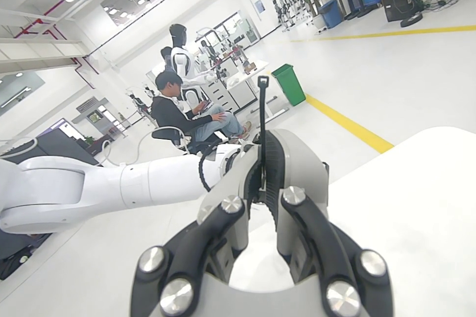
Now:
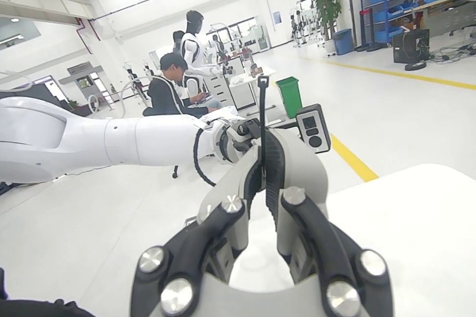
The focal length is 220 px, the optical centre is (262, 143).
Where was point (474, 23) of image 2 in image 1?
out of view
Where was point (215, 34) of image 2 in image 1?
[203, 40]
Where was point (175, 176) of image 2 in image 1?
hidden
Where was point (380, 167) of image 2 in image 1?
[393, 135]
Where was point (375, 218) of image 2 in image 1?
[383, 196]
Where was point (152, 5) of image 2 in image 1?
[137, 27]
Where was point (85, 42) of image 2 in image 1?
[86, 79]
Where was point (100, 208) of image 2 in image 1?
[135, 231]
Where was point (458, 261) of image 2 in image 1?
[471, 226]
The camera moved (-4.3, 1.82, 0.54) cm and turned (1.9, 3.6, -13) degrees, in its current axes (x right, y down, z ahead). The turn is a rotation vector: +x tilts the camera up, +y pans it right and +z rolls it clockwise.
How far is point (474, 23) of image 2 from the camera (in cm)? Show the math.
Same point in image 1: out of view, so can't triangulate
Depth ≈ 331.9 cm
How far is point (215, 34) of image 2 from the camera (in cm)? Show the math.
Same point in image 1: (203, 40)
Lens distortion: small
Without the rotation = (203, 40) rotated by (-1.9, -3.6, 13) degrees = (213, 35)
Disparity in x = 213 − 215 = -2 px, too small to triangulate
Depth ≈ 564.5 cm
